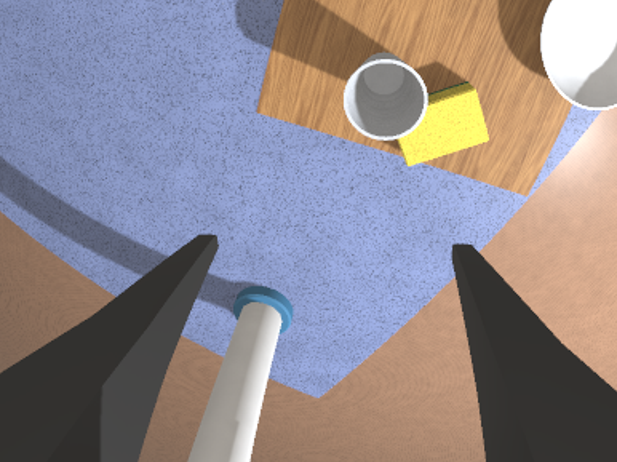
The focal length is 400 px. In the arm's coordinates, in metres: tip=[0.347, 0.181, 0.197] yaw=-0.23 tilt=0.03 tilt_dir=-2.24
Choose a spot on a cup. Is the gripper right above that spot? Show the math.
Cup: pixel (386, 98)
Where the gripper would land: (363, 67)
Error right in the picture ≈ 0.023 m
Error up in the picture ≈ -0.041 m
Picture right, in the arm's axes = (cos(yaw), sin(yaw)) = (cos(-0.23), sin(-0.23)) = (0.974, -0.228)
Picture up, in the arm's axes = (-sin(yaw), cos(yaw)) = (0.228, 0.974)
Move = error right × picture right + error up × picture up = 0.023 × (0.974, -0.228) + (-0.041) × (0.228, 0.974) = (0.013, -0.045) m
New position = tip + move = (0.347, 0.181) + (0.013, -0.045) = (0.360, 0.136) m
Distance to move = √(0.013² + (-0.045)²) = 0.047 m
Lined up (within 0.02 m)? 0.047 ≥ 0.02, so no
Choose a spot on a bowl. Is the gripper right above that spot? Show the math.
Bowl: pixel (598, 40)
Where the gripper would land: (363, 67)
Error right in the picture ≈ 0.262 m
Error up in the picture ≈ 0.042 m
Picture right, in the arm's axes = (cos(yaw), sin(yaw)) = (cos(-0.23), sin(-0.23)) = (0.974, -0.228)
Picture up, in the arm's axes = (-sin(yaw), cos(yaw)) = (0.228, 0.974)
Move = error right × picture right + error up × picture up = 0.262 × (0.974, -0.228) + 0.042 × (0.228, 0.974) = (0.265, -0.019) m
New position = tip + move = (0.347, 0.181) + (0.265, -0.019) = (0.612, 0.162) m
Distance to move = √(0.265² + (-0.019)²) = 0.266 m
Lined up (within 0.02 m)? 0.266 ≥ 0.02, so no
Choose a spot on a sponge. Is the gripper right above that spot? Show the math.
Sponge: pixel (446, 125)
Where the gripper would land: (363, 67)
Error right in the picture ≈ 0.085 m
Error up in the picture ≈ -0.061 m
Picture right, in the arm's axes = (cos(yaw), sin(yaw)) = (cos(-0.23), sin(-0.23)) = (0.974, -0.228)
Picture up, in the arm's axes = (-sin(yaw), cos(yaw)) = (0.228, 0.974)
Move = error right × picture right + error up × picture up = 0.085 × (0.974, -0.228) + (-0.061) × (0.228, 0.974) = (0.069, -0.079) m
New position = tip + move = (0.347, 0.181) + (0.069, -0.079) = (0.416, 0.102) m
Distance to move = √(0.069² + (-0.079)²) = 0.105 m
Lined up (within 0.02 m)? 0.105 ≥ 0.02, so no
